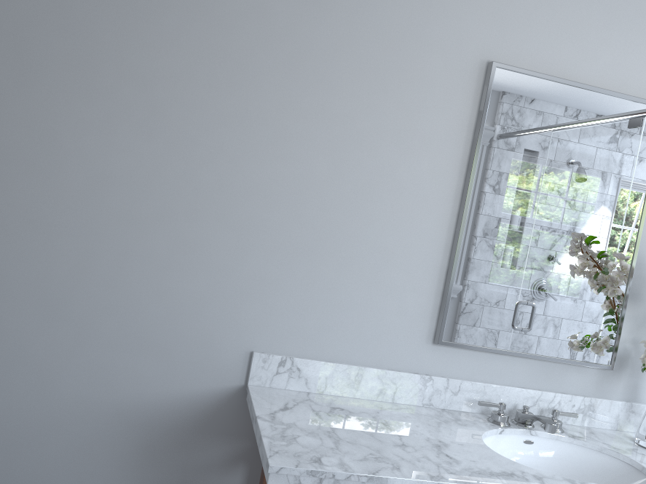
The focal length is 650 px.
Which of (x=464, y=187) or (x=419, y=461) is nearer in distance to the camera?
(x=419, y=461)

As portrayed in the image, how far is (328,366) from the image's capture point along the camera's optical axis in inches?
84.6

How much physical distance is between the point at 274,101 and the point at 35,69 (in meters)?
0.71

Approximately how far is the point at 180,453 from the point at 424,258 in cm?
103

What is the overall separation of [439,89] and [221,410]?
1285 mm

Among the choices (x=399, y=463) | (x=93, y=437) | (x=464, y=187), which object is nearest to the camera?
(x=399, y=463)

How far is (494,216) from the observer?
221 cm

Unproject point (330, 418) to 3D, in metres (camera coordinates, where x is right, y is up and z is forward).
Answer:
(0.02, -0.52, 1.92)

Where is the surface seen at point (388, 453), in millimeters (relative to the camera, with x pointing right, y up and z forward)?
(174, -562, 1713)

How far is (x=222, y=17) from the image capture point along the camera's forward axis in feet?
6.59

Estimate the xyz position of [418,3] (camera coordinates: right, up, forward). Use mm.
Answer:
(314, 786, 2124)

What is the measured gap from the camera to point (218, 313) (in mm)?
2083

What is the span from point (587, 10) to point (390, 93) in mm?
772

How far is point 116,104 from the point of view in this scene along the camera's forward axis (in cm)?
197

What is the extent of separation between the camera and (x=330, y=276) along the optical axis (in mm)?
2145

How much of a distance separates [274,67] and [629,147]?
128cm

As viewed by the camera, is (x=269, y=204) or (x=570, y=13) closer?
(x=269, y=204)

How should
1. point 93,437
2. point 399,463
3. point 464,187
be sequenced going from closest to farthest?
1. point 399,463
2. point 93,437
3. point 464,187

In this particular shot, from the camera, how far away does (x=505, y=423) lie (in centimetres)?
218

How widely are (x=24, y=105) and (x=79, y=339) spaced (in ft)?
2.38

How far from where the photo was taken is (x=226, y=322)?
2.09 meters

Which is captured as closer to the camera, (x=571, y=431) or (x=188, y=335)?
(x=188, y=335)

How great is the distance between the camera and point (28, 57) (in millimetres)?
1910
